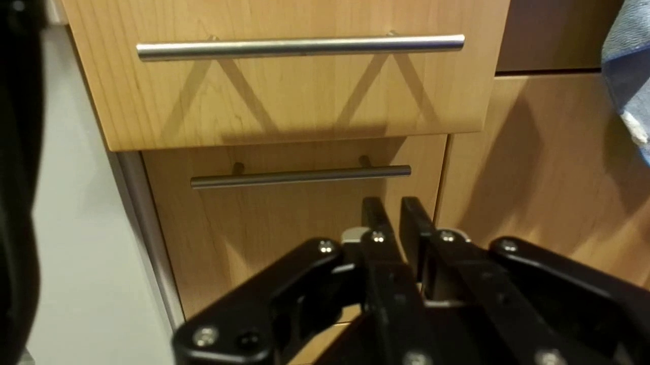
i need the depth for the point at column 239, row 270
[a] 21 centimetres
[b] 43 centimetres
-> b
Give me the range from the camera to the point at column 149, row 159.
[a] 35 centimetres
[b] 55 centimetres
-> a
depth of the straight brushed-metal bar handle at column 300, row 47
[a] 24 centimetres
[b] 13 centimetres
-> a
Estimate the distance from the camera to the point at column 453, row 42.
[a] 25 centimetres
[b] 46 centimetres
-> a
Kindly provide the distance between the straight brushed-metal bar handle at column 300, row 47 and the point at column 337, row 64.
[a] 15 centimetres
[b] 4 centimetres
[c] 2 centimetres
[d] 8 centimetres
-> b
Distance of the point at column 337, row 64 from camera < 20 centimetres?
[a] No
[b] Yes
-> a
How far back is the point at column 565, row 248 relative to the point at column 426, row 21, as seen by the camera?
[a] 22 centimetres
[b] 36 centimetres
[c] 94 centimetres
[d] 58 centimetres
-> a
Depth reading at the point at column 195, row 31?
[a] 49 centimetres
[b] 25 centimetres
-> b
